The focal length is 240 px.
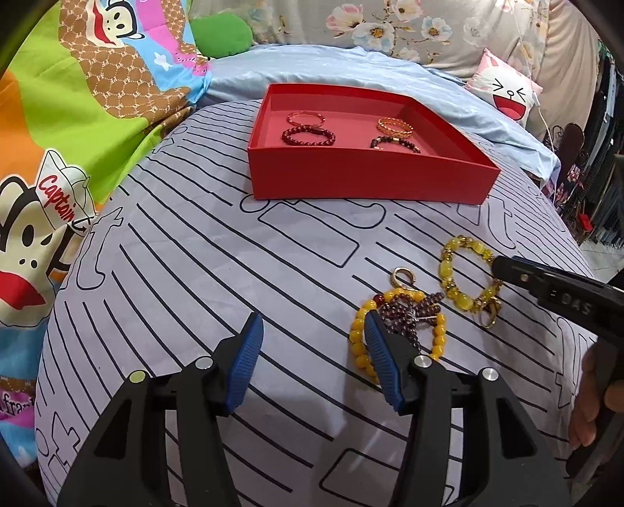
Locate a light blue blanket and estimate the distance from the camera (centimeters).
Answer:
(390, 74), 56.0 centimeters

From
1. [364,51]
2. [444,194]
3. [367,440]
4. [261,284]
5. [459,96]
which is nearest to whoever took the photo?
[367,440]

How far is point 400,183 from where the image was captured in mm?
187

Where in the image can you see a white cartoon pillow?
(503, 93)

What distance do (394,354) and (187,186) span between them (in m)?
0.220

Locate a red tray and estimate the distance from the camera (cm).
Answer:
(351, 179), 18.3 cm

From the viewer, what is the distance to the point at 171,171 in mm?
218

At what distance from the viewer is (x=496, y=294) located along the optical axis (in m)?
0.150

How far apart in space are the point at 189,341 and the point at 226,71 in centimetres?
59.7

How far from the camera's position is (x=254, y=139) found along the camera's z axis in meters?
0.175

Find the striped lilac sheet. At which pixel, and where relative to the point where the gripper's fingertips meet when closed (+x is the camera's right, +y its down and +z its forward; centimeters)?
(194, 273), offset (-7.8, -2.2, 1.6)

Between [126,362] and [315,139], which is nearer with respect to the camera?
[126,362]

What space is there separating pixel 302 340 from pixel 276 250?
6.5 centimetres

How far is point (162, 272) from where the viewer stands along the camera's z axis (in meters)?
0.144

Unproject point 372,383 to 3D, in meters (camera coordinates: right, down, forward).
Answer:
(0.033, 0.070, 0.113)

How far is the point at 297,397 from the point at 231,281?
81mm

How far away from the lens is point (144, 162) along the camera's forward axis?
234 mm

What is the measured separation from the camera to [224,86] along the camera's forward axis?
40.8 centimetres

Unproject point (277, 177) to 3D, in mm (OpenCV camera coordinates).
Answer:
(-26, -58, 175)

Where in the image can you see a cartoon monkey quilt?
(58, 155)

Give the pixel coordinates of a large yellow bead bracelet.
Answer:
(448,273)

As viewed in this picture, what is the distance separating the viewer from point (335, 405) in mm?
106

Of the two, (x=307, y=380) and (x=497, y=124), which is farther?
(x=497, y=124)
